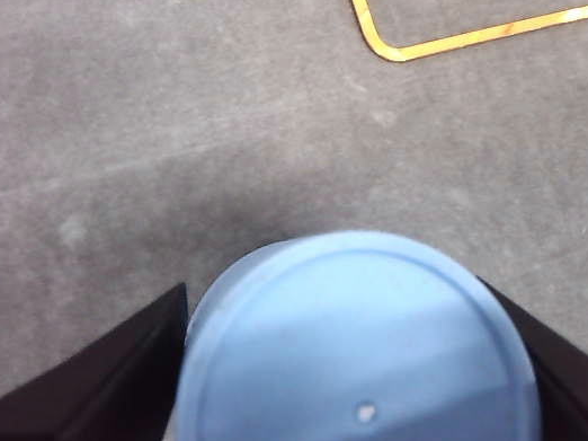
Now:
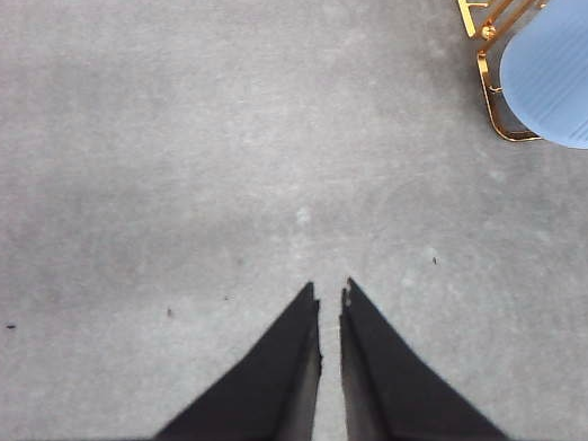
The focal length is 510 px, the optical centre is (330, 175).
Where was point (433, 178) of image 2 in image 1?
[285, 136]
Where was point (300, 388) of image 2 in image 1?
on the gripper
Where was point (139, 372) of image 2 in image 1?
out of view
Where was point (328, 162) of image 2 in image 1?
[109, 137]
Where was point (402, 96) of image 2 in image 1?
[226, 16]
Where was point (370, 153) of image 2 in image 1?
[179, 113]
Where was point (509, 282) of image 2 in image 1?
hidden
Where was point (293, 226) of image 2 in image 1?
[55, 249]
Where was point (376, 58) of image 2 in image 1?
out of view
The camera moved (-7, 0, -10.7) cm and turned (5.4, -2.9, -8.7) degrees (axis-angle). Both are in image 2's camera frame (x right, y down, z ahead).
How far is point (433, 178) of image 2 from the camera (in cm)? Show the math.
In image 1: (285, 136)
Lens distortion: small
With the camera's turn undone = (285, 136) rotated by (-5.4, 2.9, 8.7) degrees = (314, 180)
Parallax in x = 314 - 433 = -119 px
Pixels from centre = 314 - 330 = -16 px
Depth = (focal length * move right - pixels from centre * move ahead) / parallax = (510 * (-7) - (-16) * (-10.7)) / (-119) = (-3570 - 171.2) / (-119) = -3741.2 / (-119) = 31.4 cm
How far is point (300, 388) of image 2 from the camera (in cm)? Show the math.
In image 1: it moves with the camera, so can't triangulate
Depth: about 8.4 cm
